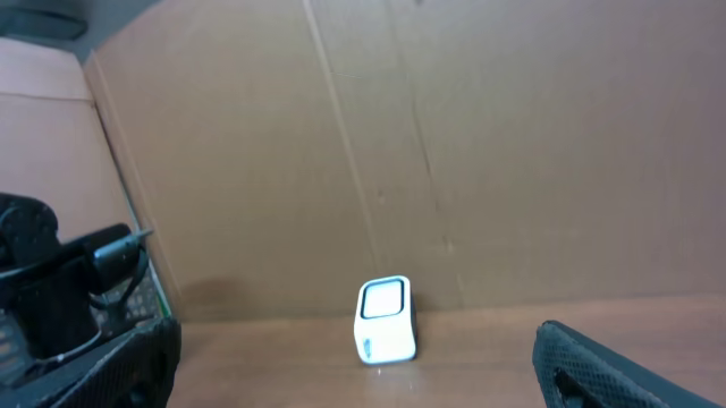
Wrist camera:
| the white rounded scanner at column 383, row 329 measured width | 0.092m. |
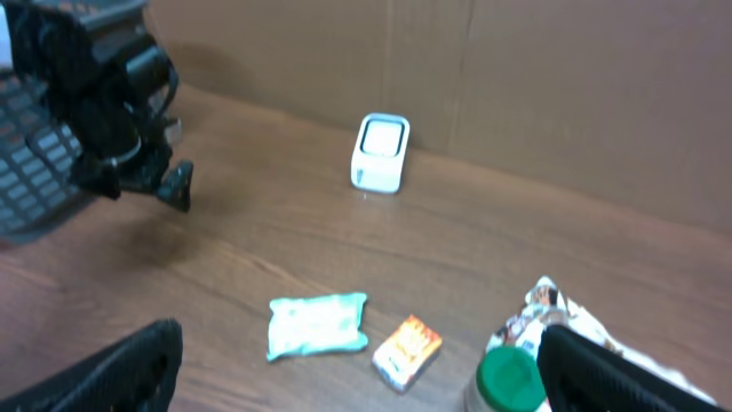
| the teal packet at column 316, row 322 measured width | 0.070m. |
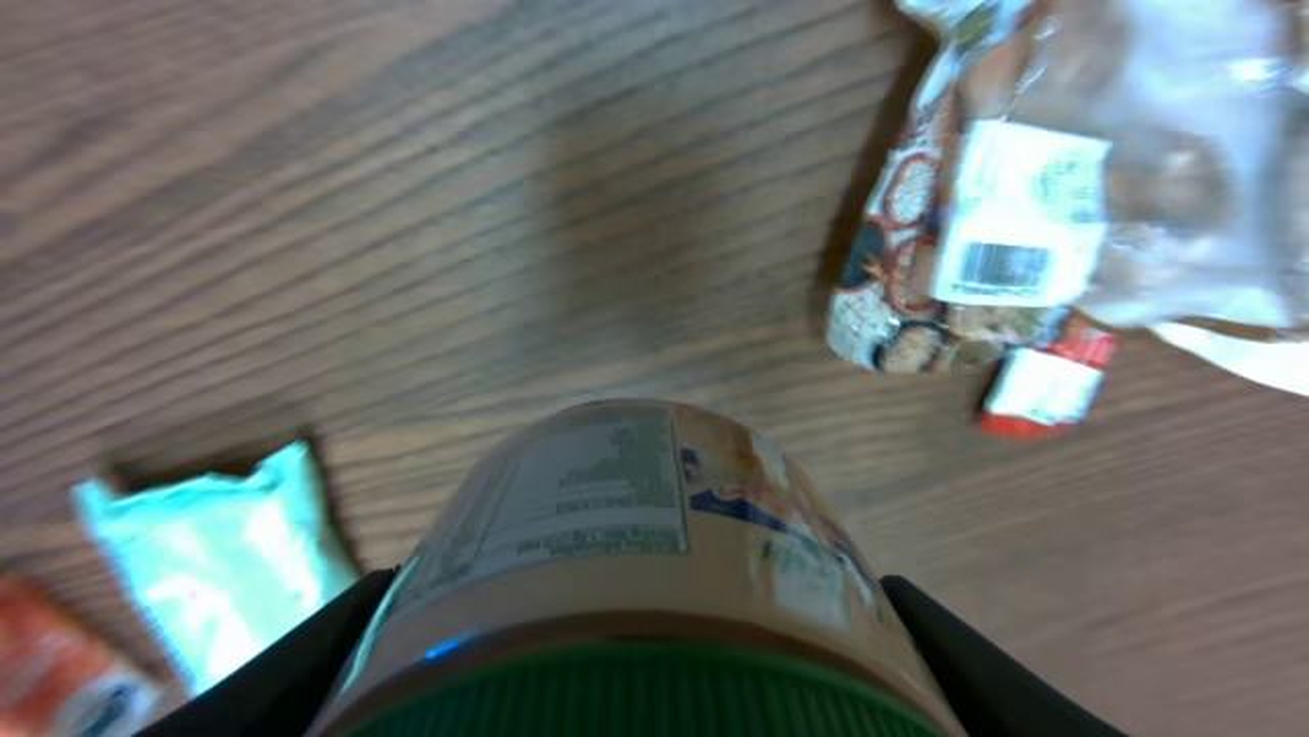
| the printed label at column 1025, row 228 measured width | 0.043m. |
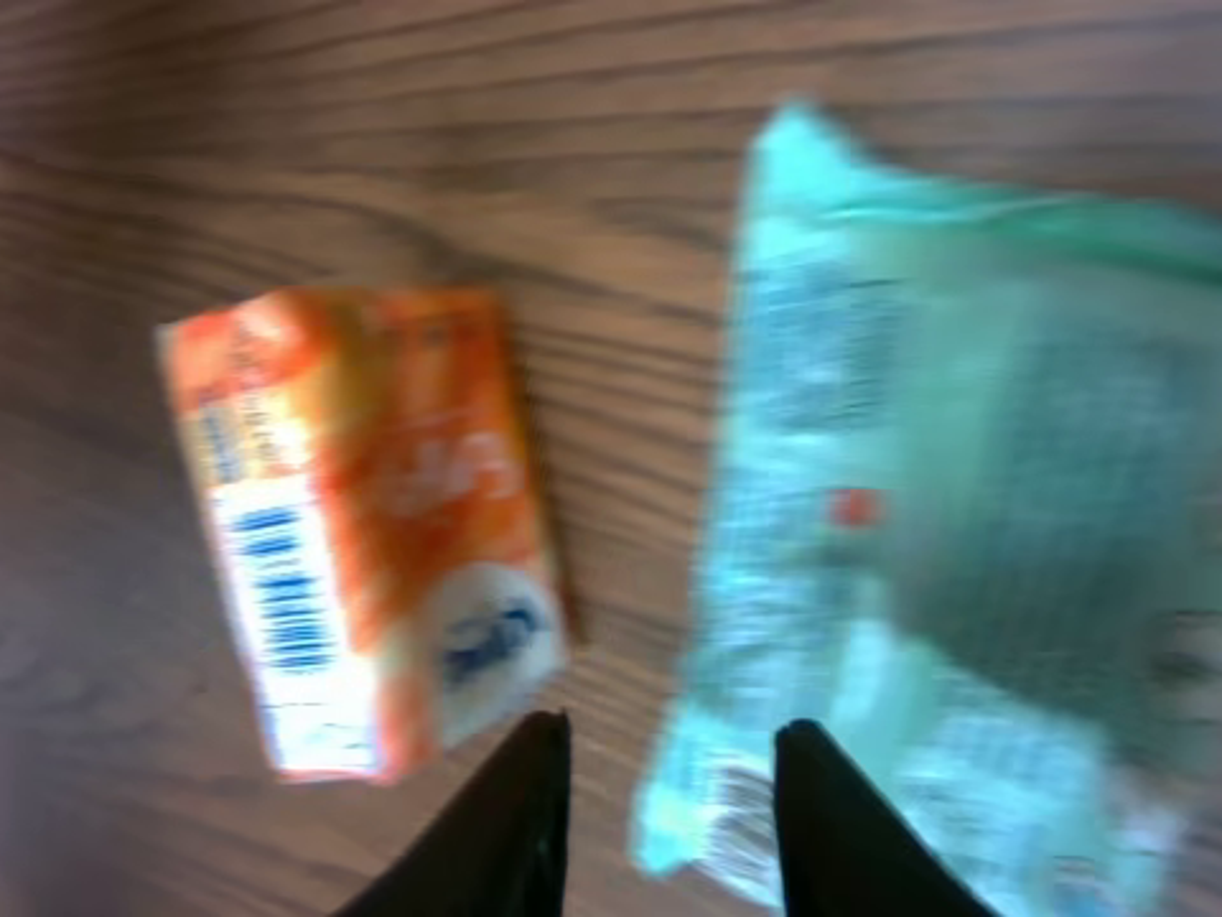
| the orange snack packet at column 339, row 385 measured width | 0.054m. |
